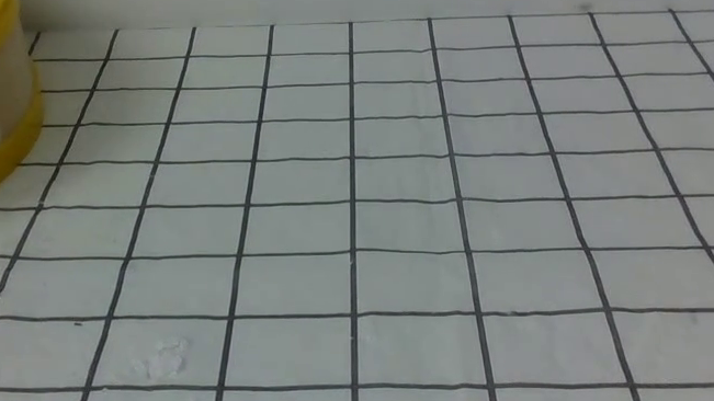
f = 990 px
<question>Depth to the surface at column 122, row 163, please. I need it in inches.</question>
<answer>18.7 in.</answer>
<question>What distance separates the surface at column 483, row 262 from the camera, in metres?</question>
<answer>0.400 m.</answer>
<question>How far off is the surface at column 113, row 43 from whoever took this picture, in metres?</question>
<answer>0.596 m.</answer>
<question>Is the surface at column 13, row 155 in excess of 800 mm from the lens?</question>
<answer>No.</answer>
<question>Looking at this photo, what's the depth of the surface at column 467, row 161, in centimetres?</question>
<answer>46.6 cm.</answer>
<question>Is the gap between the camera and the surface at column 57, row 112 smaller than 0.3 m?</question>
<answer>No.</answer>
